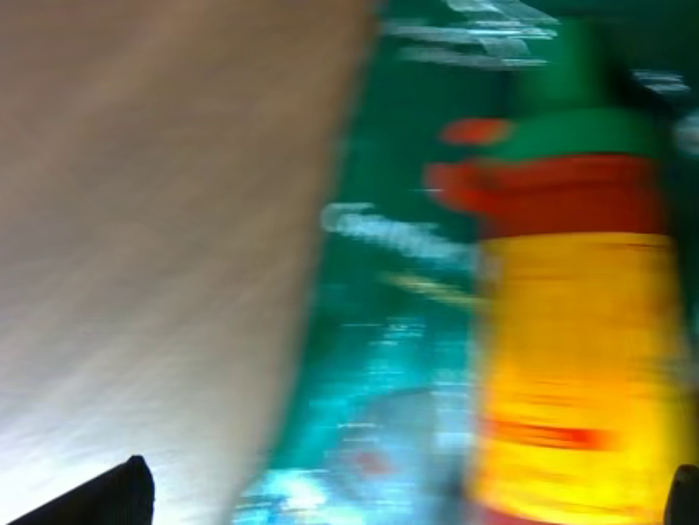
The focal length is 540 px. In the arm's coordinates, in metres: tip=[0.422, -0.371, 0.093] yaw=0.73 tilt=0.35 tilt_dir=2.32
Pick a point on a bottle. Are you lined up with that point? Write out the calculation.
Bottle: pixel (587, 425)
Spot straight below the gripper: (412, 382)
Gap right in the picture: about 0.044 m
Gap up in the picture: about 0.000 m
Picture right, in the arm's axes = (cos(yaw), sin(yaw)) = (cos(0.73), sin(0.73)) = (0.745, 0.667)
Picture up, in the arm's axes = (-sin(yaw), cos(yaw)) = (-0.667, 0.745)
Move = gap right * picture right + gap up * picture up = 0.044 * (0.745, 0.667) + 0.000 * (-0.667, 0.745) = (0.033, 0.029) m
Target = tip + move = (0.422, -0.371) + (0.033, 0.029) = (0.455, -0.342) m
Distance to move = sqrt(0.033^2 + 0.029^2) = 0.044 m
Lined up (within 0.02 m)? 0.044 >= 0.02, so no
